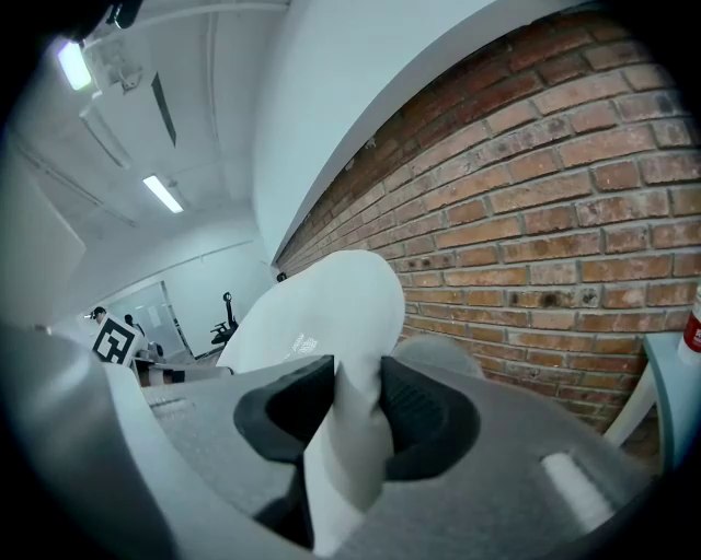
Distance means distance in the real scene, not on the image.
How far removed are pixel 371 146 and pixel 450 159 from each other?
0.312 m

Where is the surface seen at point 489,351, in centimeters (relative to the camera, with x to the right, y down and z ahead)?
(42.7, 23.8, 40.7)

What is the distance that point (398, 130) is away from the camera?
413mm

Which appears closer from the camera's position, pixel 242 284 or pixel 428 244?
pixel 428 244

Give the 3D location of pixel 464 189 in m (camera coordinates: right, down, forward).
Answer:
(0.283, -0.219, 0.344)

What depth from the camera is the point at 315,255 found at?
4.324 ft

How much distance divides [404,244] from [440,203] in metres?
0.194

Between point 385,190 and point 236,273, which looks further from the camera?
point 236,273

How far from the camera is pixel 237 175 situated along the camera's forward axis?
2447 mm

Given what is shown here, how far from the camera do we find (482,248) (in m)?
0.360

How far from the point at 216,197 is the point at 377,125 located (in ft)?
13.676

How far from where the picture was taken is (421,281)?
0.566 metres

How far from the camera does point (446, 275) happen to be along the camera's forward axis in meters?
0.474

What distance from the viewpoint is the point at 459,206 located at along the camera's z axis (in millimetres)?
372

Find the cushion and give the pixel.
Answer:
(319, 318)

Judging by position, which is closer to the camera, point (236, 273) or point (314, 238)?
point (314, 238)

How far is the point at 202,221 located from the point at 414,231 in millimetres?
4576

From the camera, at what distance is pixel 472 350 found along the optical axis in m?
0.458
